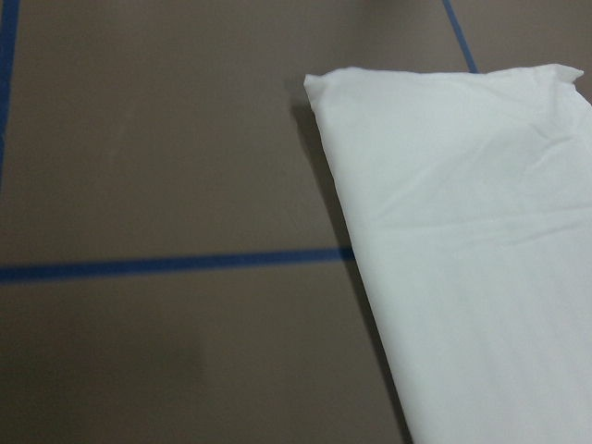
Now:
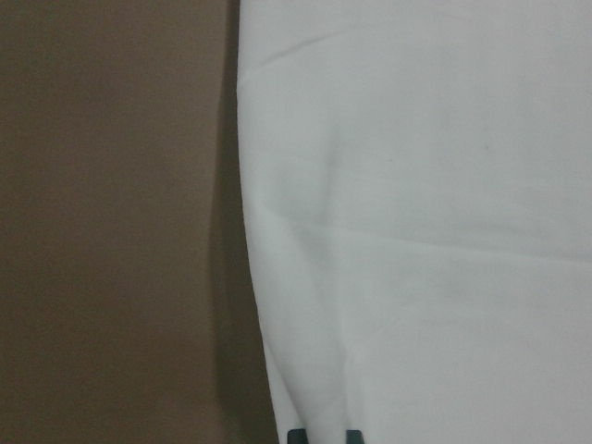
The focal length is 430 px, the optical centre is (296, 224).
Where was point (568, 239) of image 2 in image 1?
out of view
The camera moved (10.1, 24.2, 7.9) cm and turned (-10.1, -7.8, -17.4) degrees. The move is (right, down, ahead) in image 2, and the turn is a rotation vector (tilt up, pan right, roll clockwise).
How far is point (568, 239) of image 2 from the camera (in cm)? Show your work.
Same point in image 1: out of view, so can't triangulate
Estimated depth ≈ 21.0 cm
